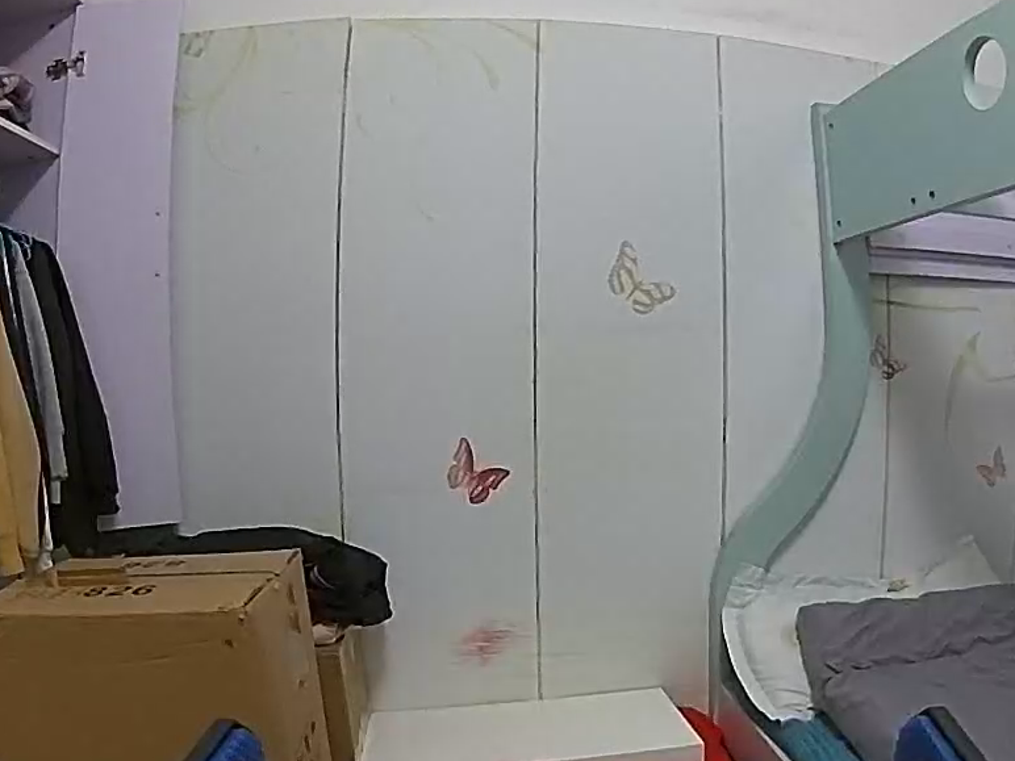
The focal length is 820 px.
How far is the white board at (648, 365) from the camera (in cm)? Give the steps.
Actual size: about 38.4 cm
Edge pixels: (538, 365), (722, 365)
Size in pixels = 722 - 538 = 184 px
Distance from the camera = focal length * actual size / size in pixels = 820 * 38.4 / 184 = 171.1 cm
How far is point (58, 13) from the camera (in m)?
1.242
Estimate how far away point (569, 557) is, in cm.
167.9
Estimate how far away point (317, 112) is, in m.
1.469
